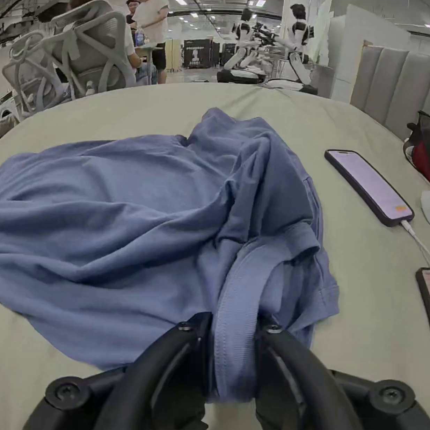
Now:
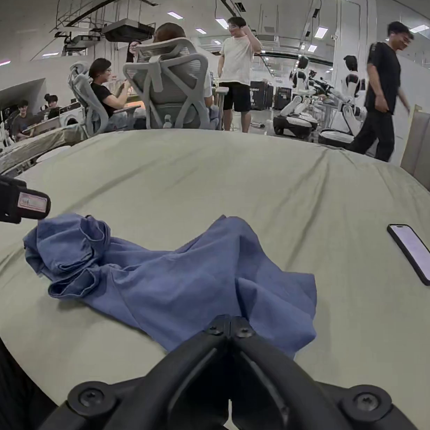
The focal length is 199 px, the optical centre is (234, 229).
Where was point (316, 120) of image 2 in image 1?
[265, 72]
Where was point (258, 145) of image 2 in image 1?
[177, 91]
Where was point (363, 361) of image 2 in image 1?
hidden
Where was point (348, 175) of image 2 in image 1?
[279, 106]
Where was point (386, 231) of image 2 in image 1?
[324, 158]
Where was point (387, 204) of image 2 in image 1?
[327, 132]
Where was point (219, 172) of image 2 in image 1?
[116, 122]
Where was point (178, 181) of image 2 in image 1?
[69, 142]
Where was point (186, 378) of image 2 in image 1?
on the gripper
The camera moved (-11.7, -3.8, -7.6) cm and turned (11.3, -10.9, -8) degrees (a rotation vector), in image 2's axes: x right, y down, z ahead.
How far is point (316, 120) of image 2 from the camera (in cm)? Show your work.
Match in image 1: (265, 72)
Lens distortion: too large to triangulate
Estimated depth ≈ 326.3 cm
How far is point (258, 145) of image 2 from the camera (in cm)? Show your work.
Match in image 1: (177, 91)
Lens distortion: too large to triangulate
Estimated depth ≈ 74.4 cm
